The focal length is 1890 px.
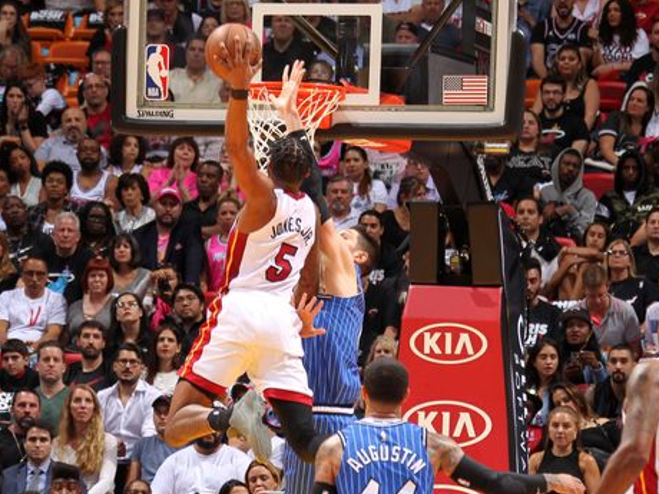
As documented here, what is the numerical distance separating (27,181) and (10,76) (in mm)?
1585

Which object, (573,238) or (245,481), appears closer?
(245,481)

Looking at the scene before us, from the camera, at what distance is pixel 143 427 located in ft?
43.3

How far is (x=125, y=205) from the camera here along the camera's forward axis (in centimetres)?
1531

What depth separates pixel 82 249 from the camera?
1497cm

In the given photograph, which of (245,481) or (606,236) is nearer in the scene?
(245,481)

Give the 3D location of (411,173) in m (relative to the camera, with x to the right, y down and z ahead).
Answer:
(0.66, -0.59, 15.35)

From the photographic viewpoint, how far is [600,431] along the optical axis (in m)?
12.2

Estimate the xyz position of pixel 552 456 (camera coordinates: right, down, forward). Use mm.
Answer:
(1407, 1323, 12036)

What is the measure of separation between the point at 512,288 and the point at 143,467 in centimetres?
362

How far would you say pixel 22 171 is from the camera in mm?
16044

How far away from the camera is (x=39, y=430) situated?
12.6m

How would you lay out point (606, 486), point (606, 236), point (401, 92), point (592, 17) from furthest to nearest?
point (592, 17) → point (606, 236) → point (401, 92) → point (606, 486)

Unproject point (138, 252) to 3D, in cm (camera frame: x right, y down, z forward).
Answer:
(-147, 4, 1453)

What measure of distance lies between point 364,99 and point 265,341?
1.63 m

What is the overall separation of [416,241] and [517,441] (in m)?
1.24

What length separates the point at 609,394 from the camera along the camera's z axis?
1298cm

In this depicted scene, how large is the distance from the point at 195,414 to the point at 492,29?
257cm

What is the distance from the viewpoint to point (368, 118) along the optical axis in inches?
383

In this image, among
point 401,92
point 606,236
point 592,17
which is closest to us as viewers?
point 401,92

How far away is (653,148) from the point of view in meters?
15.2

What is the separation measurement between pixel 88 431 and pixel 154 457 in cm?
50
